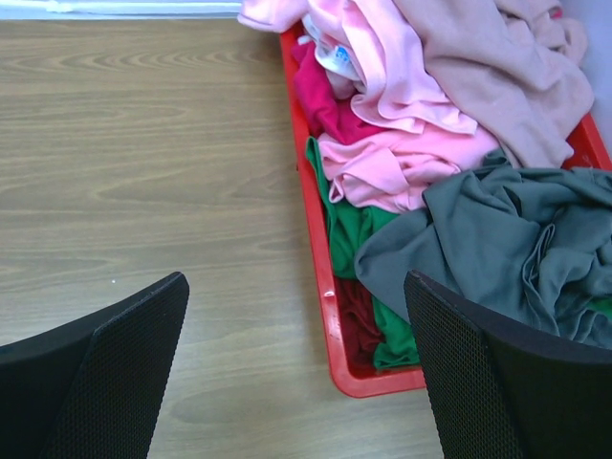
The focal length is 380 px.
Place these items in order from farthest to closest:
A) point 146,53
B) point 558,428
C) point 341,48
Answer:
point 146,53
point 341,48
point 558,428

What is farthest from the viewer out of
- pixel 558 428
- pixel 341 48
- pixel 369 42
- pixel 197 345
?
pixel 197 345

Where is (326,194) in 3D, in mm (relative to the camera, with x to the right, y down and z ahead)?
(15, -30, 308)

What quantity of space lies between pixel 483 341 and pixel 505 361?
0.010 m

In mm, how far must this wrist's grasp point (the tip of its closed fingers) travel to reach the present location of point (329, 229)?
161

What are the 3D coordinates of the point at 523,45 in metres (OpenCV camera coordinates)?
(0.186, -0.161, 0.321)

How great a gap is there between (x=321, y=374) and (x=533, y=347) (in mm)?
290

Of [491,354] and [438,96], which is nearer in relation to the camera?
[491,354]

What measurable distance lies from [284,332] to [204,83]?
0.294 metres

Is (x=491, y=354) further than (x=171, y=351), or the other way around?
(x=171, y=351)

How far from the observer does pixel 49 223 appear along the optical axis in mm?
365

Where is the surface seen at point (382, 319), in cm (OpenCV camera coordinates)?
(6.2, 7.4, 31.4)

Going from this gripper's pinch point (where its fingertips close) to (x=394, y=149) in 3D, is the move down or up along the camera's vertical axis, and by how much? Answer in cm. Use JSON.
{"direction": "up", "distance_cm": 8.7}

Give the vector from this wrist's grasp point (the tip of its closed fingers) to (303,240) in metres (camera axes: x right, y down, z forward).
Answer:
(0.001, -0.011, 0.232)

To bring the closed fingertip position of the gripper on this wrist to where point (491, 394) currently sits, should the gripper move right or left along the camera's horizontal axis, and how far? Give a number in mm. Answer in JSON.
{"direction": "right", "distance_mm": 45}

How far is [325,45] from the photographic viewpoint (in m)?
0.328

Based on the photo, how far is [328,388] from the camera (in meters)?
0.338

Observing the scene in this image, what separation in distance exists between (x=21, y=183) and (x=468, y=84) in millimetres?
435

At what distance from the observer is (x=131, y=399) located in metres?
0.103

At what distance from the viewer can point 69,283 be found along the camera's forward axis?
1.142ft

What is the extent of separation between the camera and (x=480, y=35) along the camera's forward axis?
297 mm

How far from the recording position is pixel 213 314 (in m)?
0.350

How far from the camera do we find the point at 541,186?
29.4cm

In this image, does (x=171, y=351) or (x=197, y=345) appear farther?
(x=197, y=345)

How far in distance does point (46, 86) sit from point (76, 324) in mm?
436

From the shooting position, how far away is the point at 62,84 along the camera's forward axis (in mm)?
417

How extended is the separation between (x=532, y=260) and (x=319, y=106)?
0.212m
